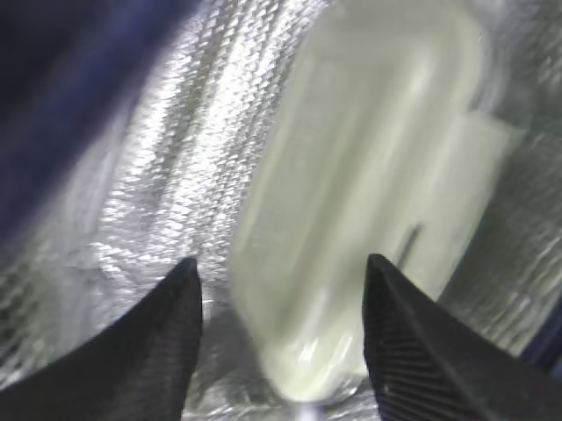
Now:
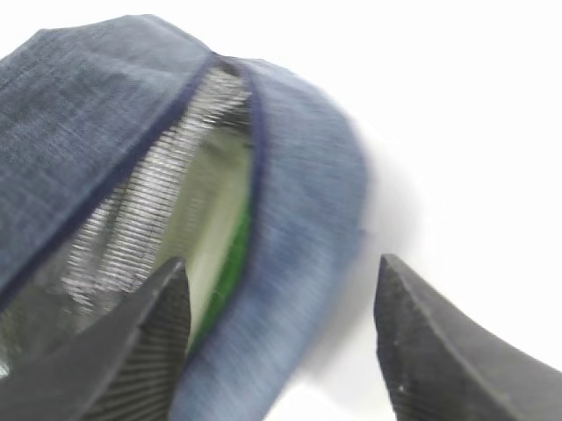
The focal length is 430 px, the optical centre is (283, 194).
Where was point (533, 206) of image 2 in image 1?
out of view
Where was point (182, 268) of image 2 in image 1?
on the gripper
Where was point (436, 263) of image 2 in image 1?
out of view
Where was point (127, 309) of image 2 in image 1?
on the gripper
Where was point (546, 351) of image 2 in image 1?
out of view
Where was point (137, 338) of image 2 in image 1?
on the gripper
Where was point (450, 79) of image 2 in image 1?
out of view
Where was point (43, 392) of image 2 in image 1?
on the gripper
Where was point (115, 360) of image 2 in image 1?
on the gripper
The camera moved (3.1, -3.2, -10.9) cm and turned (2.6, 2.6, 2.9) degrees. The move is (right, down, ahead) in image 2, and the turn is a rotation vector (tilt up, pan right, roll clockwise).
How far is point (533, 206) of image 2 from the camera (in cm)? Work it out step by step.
In image 1: out of view, so can't triangulate
Estimated depth ≈ 16.7 cm
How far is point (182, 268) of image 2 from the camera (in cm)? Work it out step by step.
In image 1: it moves with the camera, so can't triangulate
Estimated depth ≈ 10.9 cm
